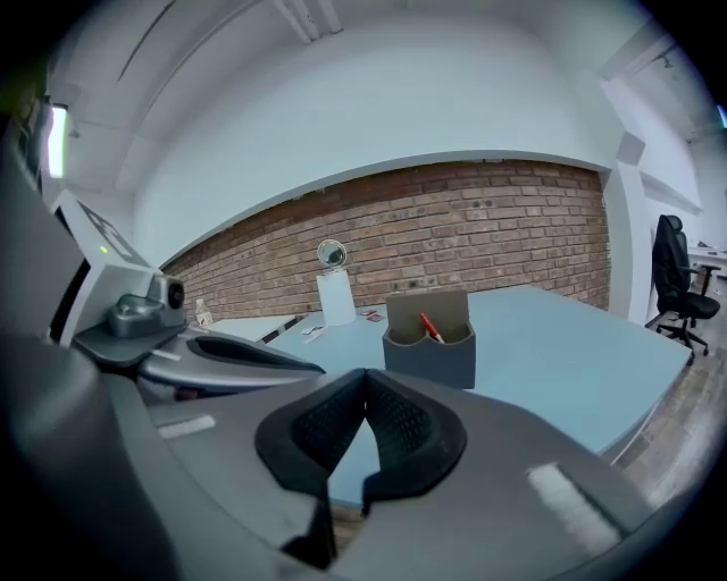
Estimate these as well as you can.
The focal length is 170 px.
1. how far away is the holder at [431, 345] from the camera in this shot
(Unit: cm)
26.2 cm
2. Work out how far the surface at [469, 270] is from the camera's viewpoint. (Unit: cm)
75.8 cm
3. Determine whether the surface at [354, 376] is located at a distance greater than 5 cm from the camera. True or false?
true
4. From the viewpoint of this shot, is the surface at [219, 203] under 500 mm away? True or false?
false
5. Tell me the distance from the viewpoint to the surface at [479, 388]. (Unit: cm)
23.4 cm
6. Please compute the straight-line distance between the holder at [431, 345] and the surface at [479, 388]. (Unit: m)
0.119 m
